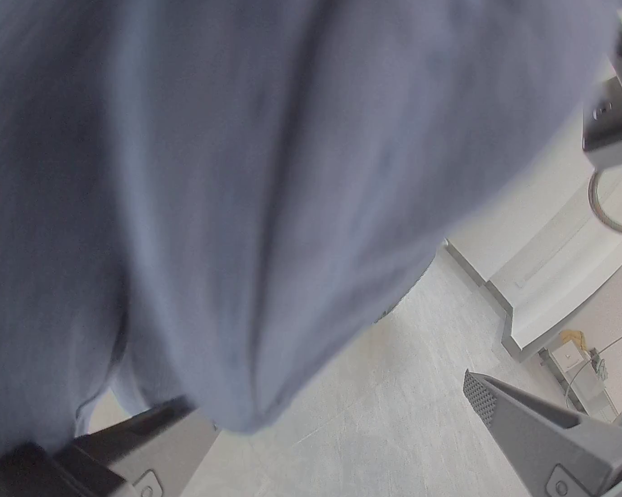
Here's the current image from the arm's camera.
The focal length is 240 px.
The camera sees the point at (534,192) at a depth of 140.2 centimeters.
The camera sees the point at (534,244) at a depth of 147.3 centimeters.
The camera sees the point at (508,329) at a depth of 132.8 centimeters.
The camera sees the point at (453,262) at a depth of 194.7 centimeters.
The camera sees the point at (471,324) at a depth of 121.3 centimeters.
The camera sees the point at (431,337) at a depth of 90.8 centimeters.
